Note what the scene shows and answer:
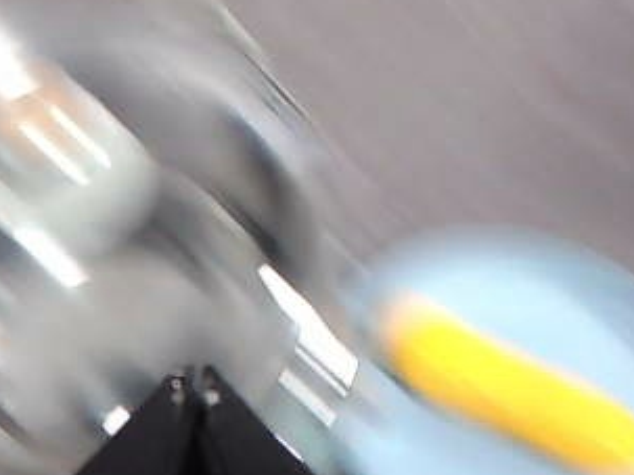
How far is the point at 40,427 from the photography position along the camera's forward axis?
1.469 feet

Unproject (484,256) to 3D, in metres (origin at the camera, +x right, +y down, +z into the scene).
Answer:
(0.094, 0.010, 0.558)

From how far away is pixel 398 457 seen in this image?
1.586 feet

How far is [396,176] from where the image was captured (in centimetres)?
59.4

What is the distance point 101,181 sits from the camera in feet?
1.186

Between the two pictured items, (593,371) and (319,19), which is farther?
(319,19)

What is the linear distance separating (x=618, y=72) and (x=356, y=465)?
13.07 inches

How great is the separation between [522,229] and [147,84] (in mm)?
241

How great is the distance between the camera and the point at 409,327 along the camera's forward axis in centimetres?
50.7

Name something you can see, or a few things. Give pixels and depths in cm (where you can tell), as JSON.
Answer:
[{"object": "corn", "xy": [524, 394], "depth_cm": 48.3}, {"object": "steamer", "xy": [32, 270]}]

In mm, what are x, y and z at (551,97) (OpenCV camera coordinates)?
(150, -91, 637)

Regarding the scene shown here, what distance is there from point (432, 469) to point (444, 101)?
0.255 m

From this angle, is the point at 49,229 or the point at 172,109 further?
the point at 172,109

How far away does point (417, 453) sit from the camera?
48.5 centimetres

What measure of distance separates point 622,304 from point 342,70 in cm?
23.5

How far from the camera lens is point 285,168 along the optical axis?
427mm

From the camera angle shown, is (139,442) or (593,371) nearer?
(139,442)

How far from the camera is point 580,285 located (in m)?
0.539
